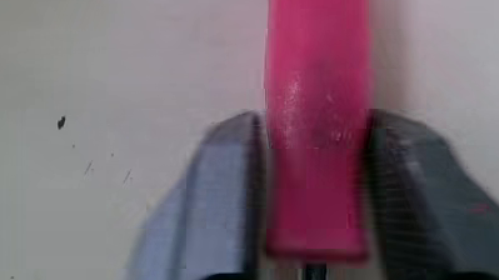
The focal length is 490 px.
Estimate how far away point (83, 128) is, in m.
0.106
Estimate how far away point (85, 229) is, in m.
0.099
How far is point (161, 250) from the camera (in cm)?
6.2
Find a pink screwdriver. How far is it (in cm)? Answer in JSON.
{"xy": [318, 44], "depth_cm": 9.3}
